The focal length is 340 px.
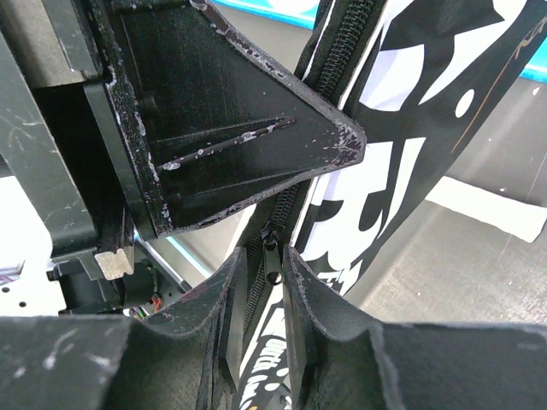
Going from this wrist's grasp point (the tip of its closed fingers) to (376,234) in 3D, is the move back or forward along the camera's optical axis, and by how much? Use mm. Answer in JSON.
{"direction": "forward", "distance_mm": 48}

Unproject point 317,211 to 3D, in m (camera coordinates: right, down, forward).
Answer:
(0.019, 0.002, 0.145)

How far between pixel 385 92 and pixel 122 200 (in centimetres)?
9.9

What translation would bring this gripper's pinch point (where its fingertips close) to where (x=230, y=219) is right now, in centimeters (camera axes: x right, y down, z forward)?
(-5.3, -0.5, 29.4)

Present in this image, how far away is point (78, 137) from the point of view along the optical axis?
7.7 centimetres

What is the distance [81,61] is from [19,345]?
0.053 m

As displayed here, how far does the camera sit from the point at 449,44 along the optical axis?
12.9 centimetres

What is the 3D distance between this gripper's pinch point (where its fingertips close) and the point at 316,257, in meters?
0.034

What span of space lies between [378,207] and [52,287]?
359mm

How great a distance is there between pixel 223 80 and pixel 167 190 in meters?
0.036

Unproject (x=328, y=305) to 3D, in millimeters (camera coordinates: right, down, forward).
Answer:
(14, 25, 85)

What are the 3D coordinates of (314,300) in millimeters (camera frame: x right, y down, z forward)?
(11, 24, 88)

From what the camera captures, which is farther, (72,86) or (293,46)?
(293,46)

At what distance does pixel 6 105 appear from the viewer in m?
0.061

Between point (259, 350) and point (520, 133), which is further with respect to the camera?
point (520, 133)

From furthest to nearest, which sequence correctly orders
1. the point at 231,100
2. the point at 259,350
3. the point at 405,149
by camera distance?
the point at 259,350
the point at 405,149
the point at 231,100

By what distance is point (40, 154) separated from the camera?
67 millimetres

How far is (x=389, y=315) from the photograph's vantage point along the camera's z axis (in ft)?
1.145

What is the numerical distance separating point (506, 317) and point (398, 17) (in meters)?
0.304

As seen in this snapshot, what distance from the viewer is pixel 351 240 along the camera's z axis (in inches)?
7.18

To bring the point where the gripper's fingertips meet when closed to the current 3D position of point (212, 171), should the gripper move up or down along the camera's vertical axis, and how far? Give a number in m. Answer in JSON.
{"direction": "up", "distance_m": 0.032}

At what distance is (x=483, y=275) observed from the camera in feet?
1.014

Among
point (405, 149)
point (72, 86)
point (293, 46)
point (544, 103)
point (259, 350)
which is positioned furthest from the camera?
point (293, 46)

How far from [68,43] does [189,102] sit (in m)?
0.035

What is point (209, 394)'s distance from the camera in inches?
2.56

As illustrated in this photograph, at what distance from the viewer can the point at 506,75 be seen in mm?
173

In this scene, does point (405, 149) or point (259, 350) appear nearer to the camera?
point (405, 149)
